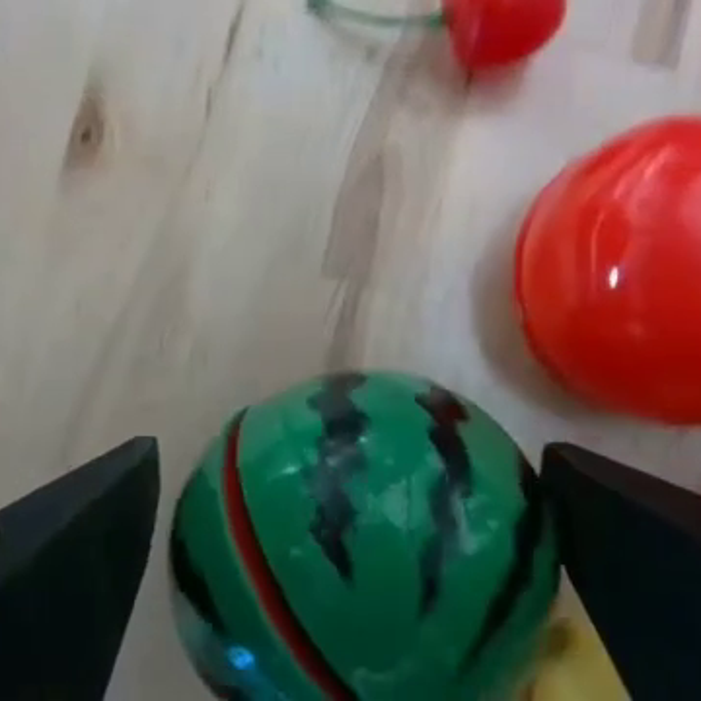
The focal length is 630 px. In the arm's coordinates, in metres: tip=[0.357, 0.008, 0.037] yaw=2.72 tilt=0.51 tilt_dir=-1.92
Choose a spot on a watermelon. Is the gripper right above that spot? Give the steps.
Watermelon: at (359, 515)
Where the gripper would land: (353, 466)
Error right in the image ≈ -0.001 m
Error up in the image ≈ -0.006 m
Image right, in the arm's axes = (cos(yaw), sin(yaw)) = (cos(2.72), sin(2.72)) = (-0.912, 0.409)
Image up, in the arm's axes = (-sin(yaw), cos(yaw)) = (-0.409, -0.912)
Move = error right × image right + error up × image up = -0.001 × (-0.912, 0.409) + (-0.006) × (-0.409, -0.912) = (0.003, 0.005) m
New position = tip + move = (0.357, 0.008) + (0.003, 0.005) = (0.360, 0.013) m
Distance to move = √(0.003² + 0.005²) = 0.006 m
Lined up (within 0.02 m)? 0.006 < 0.02, so yes
